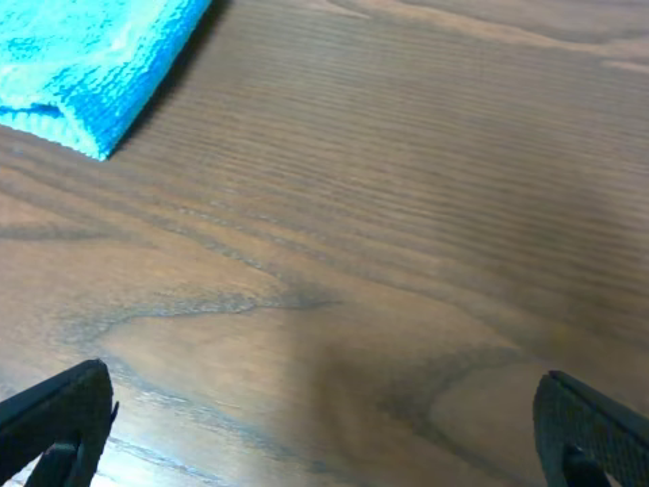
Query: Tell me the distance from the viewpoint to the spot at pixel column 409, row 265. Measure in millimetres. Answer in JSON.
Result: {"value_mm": 199}
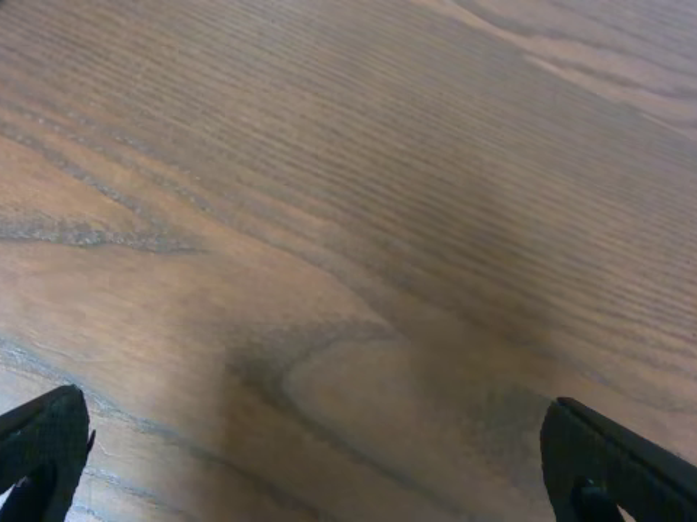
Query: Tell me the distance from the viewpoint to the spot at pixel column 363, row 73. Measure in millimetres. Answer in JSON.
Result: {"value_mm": 231}
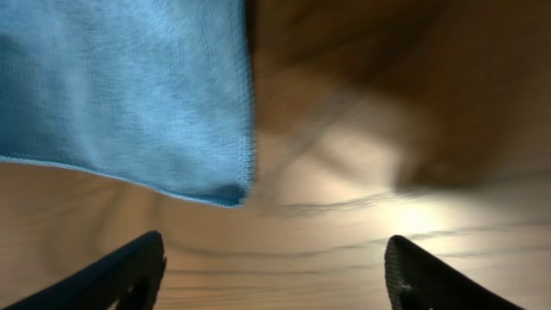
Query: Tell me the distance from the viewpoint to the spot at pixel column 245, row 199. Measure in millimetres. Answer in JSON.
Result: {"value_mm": 144}
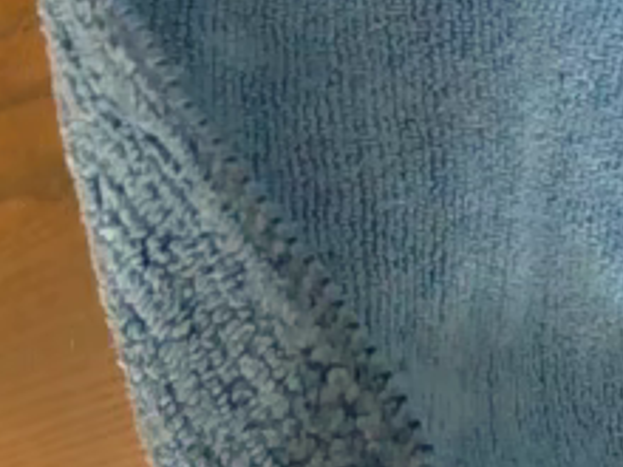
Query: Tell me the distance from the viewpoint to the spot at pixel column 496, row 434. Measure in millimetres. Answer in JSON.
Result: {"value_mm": 202}
